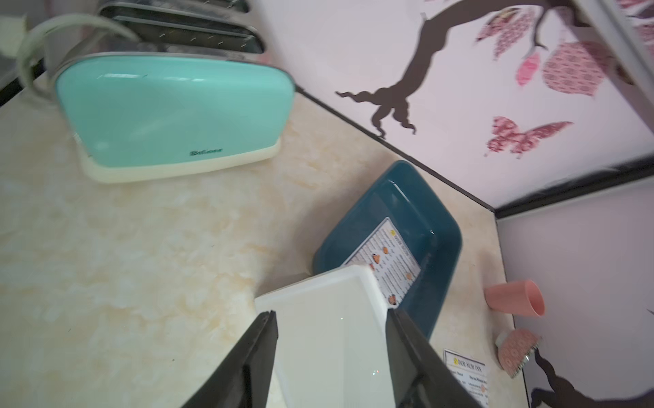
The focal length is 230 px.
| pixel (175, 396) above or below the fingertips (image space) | below |
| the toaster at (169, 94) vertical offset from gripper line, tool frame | up 7.1 centimeters |
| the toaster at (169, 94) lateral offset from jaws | left 15.9 centimeters |
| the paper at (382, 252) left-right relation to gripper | right |
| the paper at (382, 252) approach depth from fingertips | 33.1 centimeters |
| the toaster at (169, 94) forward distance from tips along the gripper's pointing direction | 18.4 centimeters |
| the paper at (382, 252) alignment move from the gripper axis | right 11.7 centimeters, then down 23.8 centimeters |
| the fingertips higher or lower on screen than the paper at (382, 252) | lower |
